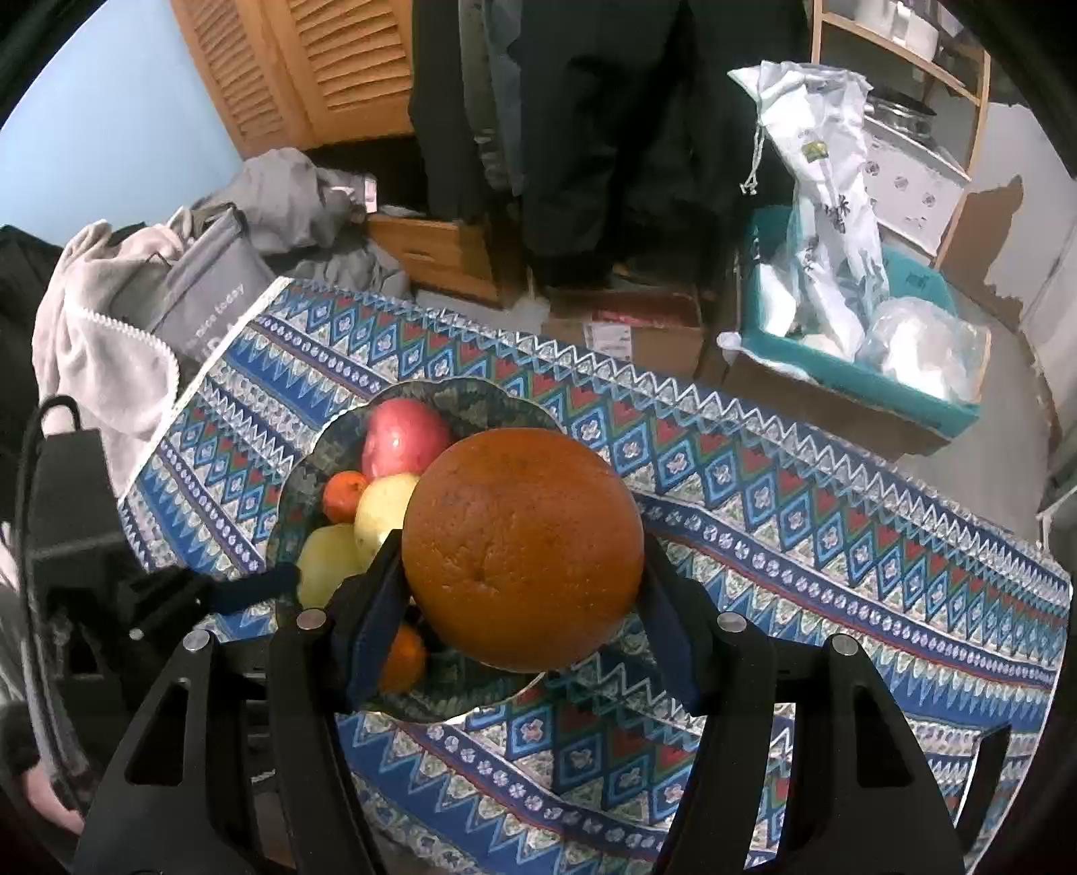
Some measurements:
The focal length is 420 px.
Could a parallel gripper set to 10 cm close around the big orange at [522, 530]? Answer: yep
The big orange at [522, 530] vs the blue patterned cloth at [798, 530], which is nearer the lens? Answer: Should be the big orange.
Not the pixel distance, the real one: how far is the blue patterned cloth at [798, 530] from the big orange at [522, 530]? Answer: It's about 26.2 cm.
